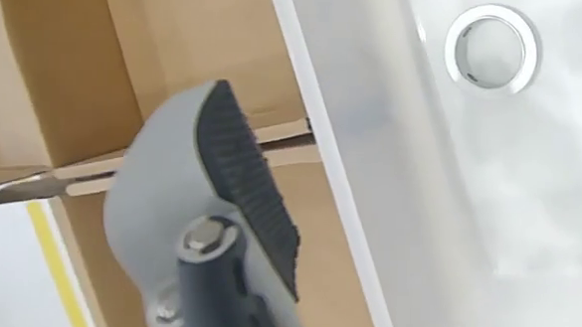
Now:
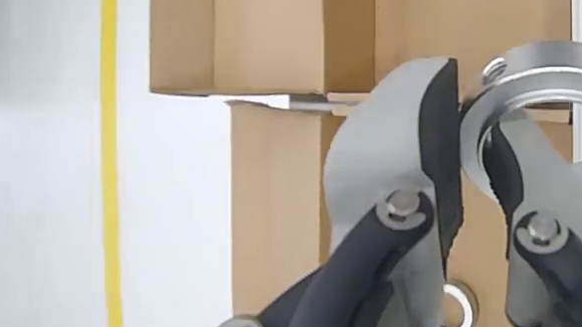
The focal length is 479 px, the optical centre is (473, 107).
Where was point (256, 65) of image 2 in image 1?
[3, 138]
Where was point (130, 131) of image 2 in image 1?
hidden
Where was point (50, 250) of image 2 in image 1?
[16, 321]
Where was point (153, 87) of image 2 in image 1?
out of view
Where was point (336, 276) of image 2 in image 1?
on the gripper
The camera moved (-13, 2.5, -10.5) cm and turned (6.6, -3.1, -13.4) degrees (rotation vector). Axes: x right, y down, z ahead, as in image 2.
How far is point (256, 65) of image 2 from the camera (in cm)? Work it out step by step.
Match in image 1: (3, 138)
Lens distortion: too large to triangulate
Depth by eye ≈ 47.7 cm
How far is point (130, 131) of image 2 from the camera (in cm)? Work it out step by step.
Match in image 1: hidden, so can't triangulate
Depth by eye ≈ 164.5 cm
